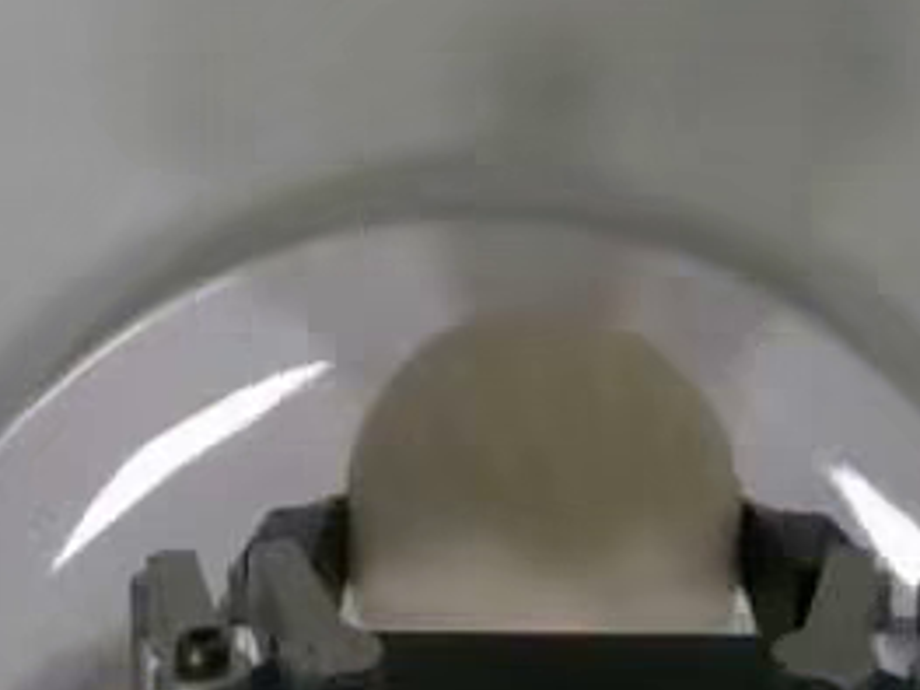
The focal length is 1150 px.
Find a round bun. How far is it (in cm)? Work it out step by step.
Location: (533, 464)
Edges: (348, 474), (736, 474)
Apparent size = 736 - 348 = 388 px
Actual size: about 7.7 cm
Distance = focal length * actual size / apparent size = 1150 * 7.7 / 388 = 22.8 cm
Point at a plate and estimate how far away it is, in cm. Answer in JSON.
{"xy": [57, 516], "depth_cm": 29.3}
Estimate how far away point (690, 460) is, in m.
0.225
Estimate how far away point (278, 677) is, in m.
0.159
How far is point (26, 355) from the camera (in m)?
0.310
